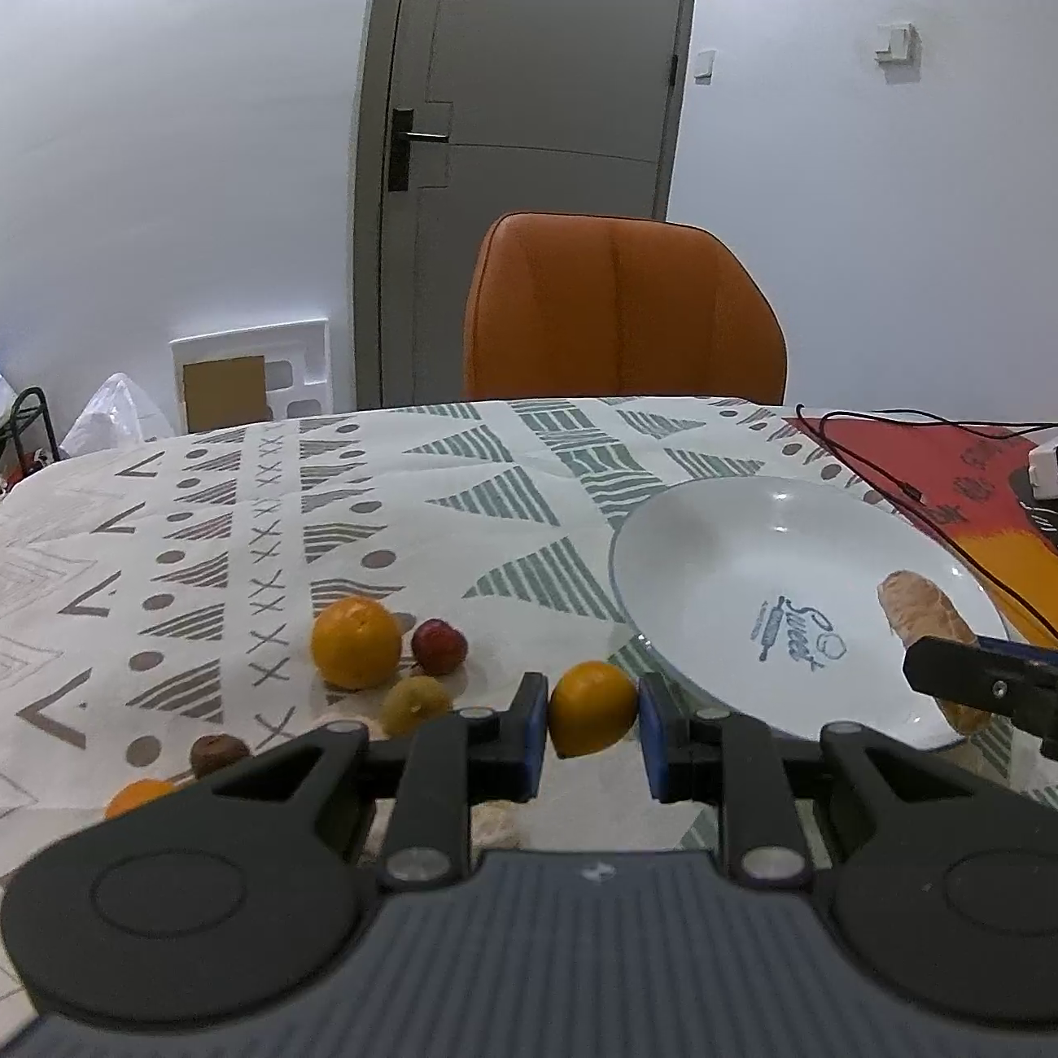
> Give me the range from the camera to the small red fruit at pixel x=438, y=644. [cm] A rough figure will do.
approximately 25 centimeters
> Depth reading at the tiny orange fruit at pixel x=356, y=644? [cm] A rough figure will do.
approximately 23 centimeters
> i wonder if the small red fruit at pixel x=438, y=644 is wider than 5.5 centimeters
no
